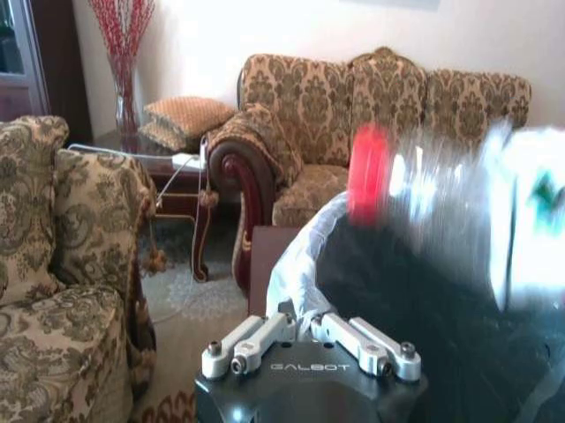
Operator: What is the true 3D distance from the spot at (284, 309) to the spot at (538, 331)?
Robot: approximately 19.2 centimeters
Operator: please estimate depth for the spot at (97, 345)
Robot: approximately 67.1 centimeters
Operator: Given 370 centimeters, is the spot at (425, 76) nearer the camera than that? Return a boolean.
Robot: true
